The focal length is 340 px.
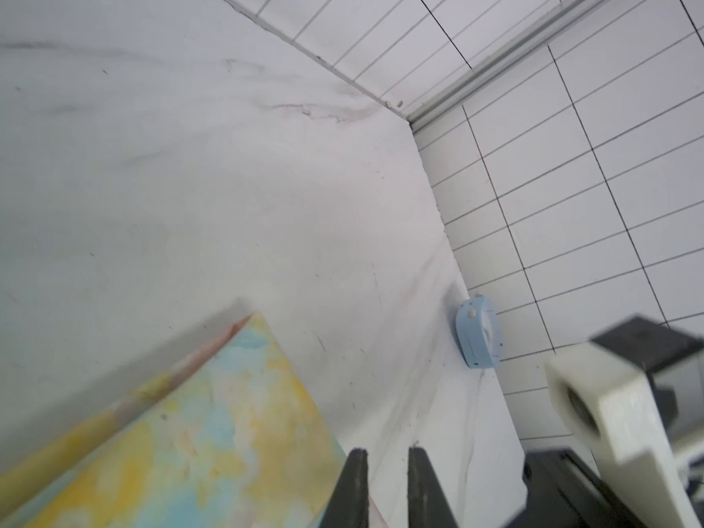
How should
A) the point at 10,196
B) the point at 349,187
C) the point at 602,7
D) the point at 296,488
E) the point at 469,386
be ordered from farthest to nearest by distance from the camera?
1. the point at 602,7
2. the point at 469,386
3. the point at 349,187
4. the point at 296,488
5. the point at 10,196

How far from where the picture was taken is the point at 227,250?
0.24m

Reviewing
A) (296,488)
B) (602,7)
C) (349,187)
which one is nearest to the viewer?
(296,488)

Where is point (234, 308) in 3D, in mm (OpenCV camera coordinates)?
(-76, 27, 232)

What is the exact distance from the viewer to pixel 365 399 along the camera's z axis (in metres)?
0.29

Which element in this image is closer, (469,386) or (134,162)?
(134,162)

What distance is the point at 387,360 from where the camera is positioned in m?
0.33

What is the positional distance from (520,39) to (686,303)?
45.7 centimetres

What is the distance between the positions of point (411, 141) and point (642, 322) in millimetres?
531

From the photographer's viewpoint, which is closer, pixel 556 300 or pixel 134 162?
pixel 134 162

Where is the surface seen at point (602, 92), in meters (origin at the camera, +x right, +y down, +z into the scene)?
(0.390, -0.249, 0.505)

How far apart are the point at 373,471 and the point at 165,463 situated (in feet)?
0.53

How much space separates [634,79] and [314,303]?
22.34 inches

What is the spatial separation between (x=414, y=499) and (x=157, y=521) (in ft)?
0.48

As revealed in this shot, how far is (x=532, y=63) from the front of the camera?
56.5cm

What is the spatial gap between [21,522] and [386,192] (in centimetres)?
40.1

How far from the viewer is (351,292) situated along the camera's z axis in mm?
326

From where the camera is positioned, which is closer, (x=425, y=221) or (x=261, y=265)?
(x=261, y=265)

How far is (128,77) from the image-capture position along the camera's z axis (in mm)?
233

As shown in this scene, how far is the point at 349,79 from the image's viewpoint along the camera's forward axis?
1.747 feet

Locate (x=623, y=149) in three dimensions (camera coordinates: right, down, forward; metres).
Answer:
(0.414, -0.163, 0.493)

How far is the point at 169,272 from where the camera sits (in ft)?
0.69

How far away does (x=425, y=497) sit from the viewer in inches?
2.83
